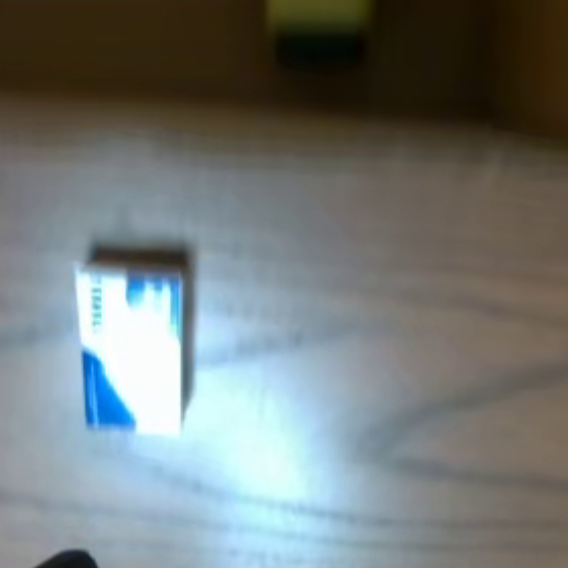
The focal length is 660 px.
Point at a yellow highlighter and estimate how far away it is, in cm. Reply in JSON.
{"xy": [331, 49], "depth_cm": 16.5}
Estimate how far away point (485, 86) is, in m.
0.191
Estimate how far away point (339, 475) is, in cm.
24.4
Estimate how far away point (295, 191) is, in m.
0.201
